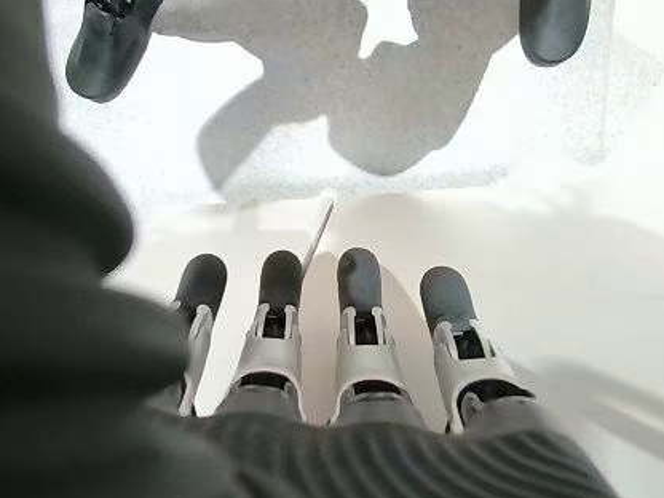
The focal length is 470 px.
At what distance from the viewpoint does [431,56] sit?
0.508 metres

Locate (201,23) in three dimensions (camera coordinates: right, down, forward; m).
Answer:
(-0.142, -0.245, 0.519)

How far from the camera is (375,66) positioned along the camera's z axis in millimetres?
511

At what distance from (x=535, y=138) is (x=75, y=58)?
1.596 feet

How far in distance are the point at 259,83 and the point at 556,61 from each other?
11.76 inches

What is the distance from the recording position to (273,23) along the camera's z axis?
1.684 feet

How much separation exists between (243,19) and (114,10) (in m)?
0.130

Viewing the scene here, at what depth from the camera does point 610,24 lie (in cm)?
50.2

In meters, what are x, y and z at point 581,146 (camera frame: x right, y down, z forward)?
(0.253, -0.104, 0.515)

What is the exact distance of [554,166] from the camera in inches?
20.41

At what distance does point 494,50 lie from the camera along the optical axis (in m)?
0.507

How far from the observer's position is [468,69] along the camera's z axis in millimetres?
510

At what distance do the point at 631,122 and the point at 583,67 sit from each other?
0.240ft

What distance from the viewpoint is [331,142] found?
52.3cm

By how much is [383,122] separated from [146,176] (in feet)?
0.905

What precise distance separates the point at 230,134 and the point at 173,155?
7.2 cm

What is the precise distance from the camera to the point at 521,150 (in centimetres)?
51.7

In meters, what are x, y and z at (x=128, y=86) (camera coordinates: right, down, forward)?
(-0.233, -0.185, 0.533)
